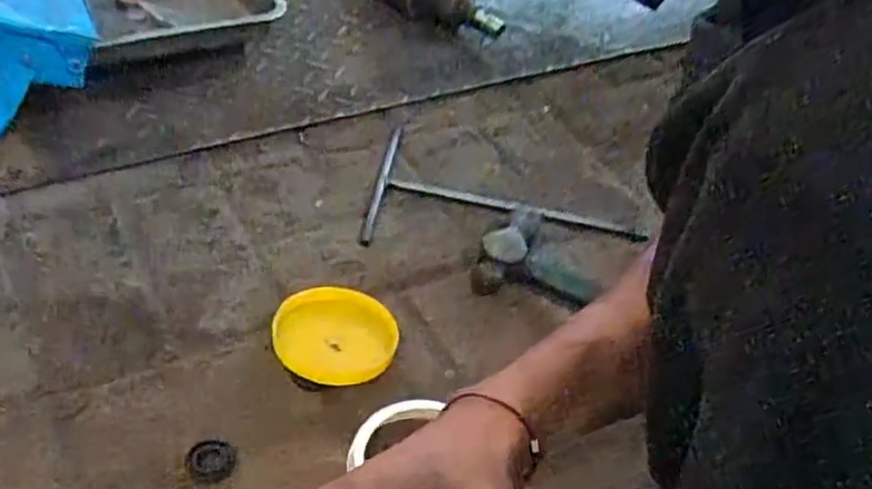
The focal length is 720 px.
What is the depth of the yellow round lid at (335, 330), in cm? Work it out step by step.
Opposite edges: (271, 336), (399, 336)
True size ≈ 11.3 cm
Size in pixels = 399 − 271 = 128 px
Distance = focal length × true size ÷ size in pixels = 720 × 11.3 ÷ 128 = 63.6 cm
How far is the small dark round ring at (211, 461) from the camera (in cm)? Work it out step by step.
Opposite edges: (184, 461), (237, 461)
True size ≈ 4.1 cm
Size in pixels = 237 − 184 = 53 px
Distance = focal length × true size ÷ size in pixels = 720 × 4.1 ÷ 53 = 55.7 cm
